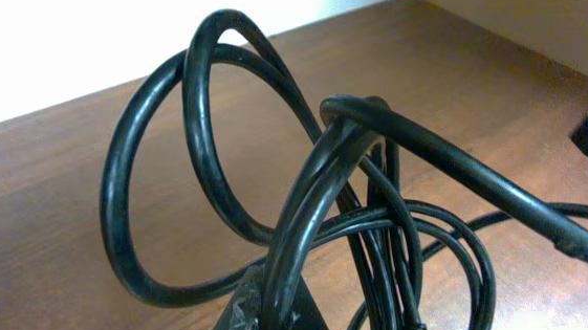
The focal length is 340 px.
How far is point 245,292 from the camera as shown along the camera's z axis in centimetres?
7.7

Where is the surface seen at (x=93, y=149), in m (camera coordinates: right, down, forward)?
(-0.272, -0.021, 0.449)

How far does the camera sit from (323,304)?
0.340 meters

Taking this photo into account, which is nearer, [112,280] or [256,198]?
[112,280]

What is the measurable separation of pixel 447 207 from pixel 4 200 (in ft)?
1.757

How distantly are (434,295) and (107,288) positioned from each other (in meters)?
0.332

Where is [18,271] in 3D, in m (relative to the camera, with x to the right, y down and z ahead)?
(-0.281, 0.109, 0.332)

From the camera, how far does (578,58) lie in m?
0.678

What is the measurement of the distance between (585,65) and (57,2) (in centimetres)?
90.3

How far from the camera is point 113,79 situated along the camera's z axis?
533mm

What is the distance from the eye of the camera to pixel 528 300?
1.190 ft

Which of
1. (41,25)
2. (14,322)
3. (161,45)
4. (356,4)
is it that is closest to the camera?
(14,322)

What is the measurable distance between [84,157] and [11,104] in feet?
0.482

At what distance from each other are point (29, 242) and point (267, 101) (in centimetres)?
36.4

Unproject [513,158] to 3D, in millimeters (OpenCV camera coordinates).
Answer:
(317, -9, 504)

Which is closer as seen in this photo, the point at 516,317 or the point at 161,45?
the point at 516,317

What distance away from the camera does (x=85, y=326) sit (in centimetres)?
30.4

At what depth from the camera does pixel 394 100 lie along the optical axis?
0.577 m

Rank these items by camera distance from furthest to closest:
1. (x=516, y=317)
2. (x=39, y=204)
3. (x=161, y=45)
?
(x=161, y=45) > (x=39, y=204) > (x=516, y=317)

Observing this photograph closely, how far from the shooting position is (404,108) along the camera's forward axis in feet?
1.847

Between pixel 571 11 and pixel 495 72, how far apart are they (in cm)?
18.1

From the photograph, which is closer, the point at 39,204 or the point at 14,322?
the point at 14,322

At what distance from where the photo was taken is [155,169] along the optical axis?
0.435 meters
